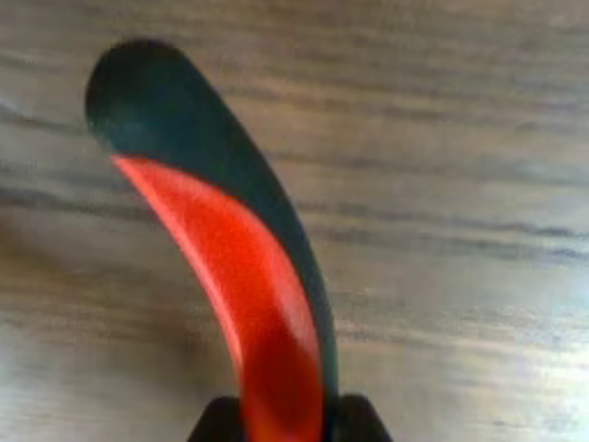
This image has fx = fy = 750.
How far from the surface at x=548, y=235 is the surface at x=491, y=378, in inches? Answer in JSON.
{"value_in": 1.0}

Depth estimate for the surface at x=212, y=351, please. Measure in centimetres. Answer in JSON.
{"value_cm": 11.4}

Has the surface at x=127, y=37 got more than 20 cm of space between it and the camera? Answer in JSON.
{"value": false}

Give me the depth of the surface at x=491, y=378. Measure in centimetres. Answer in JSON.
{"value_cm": 11.5}

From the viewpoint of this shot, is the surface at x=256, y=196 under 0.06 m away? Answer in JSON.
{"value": false}

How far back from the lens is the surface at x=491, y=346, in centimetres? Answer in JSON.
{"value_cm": 11.3}

